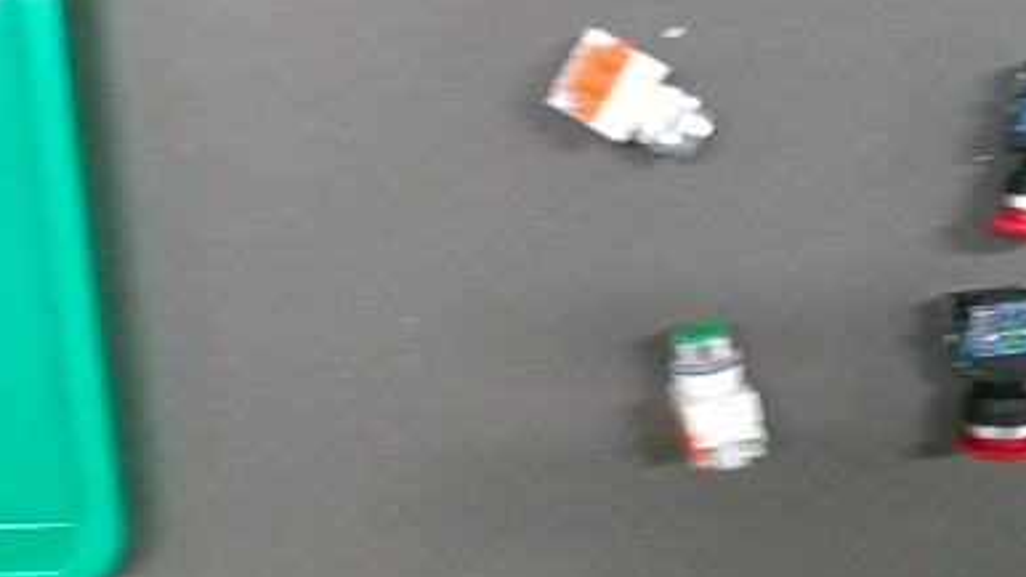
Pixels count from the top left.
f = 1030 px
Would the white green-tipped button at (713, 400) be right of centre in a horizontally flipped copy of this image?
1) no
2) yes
1) no
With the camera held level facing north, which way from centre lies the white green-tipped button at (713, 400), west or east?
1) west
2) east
2) east
